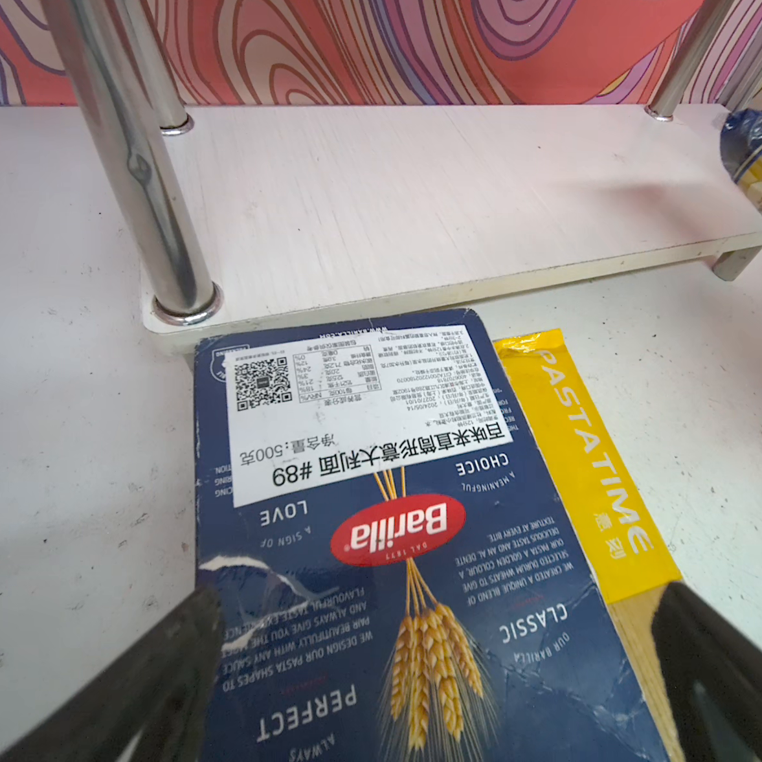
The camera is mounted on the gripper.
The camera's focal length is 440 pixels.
How far forward until the jaws are level with the wide Barilla box at (421, 636)? Report lengths in millimetres.

29 millimetres

Is the gripper's aim off the wide Barilla box at (421, 636) by no more than 30 millimetres?

No

